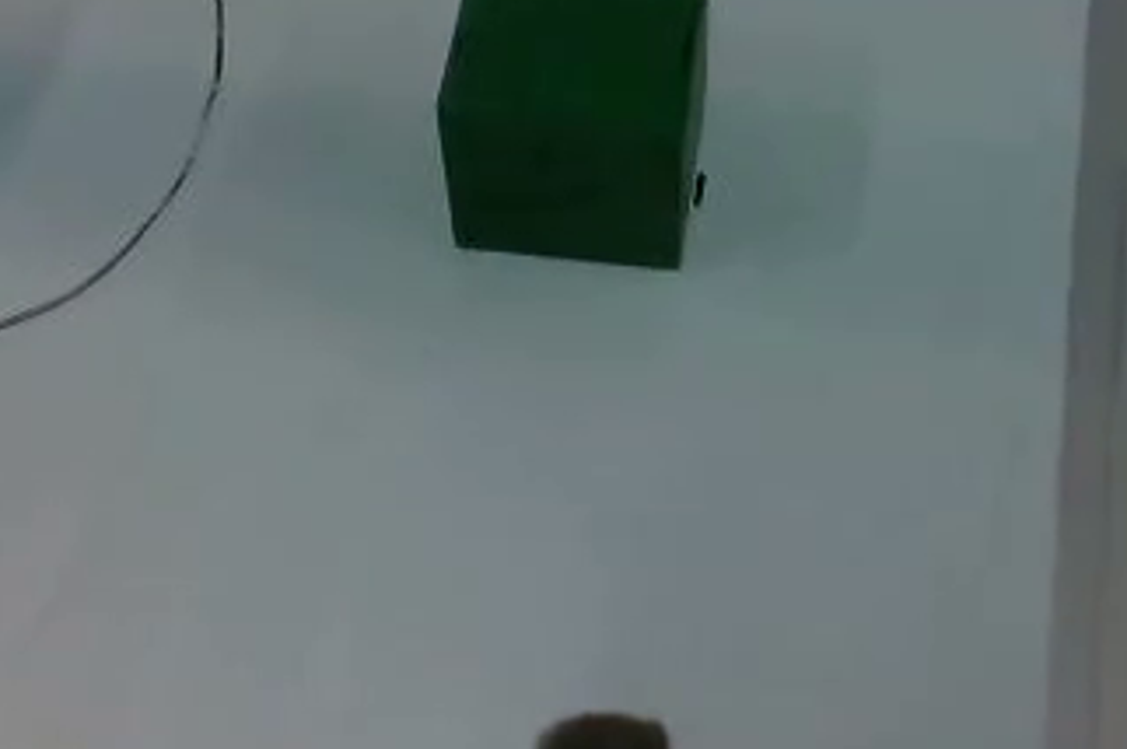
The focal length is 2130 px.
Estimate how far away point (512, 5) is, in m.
0.43
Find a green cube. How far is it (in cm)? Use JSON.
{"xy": [575, 57], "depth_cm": 42.2}
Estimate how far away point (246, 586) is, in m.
0.41
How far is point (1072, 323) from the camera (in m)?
0.45
